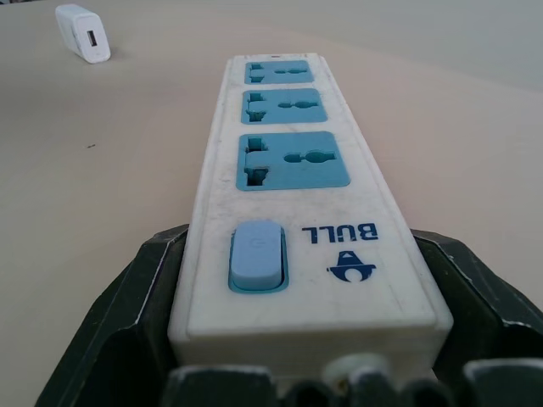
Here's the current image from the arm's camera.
The camera sees pixel (x=246, y=92) at a depth of 14.1 cm.
From the viewpoint of this photo, pixel (x=319, y=200) is 8.4 cm away.
The estimated depth of pixel (x=150, y=293) from the camera is 6.3 cm.
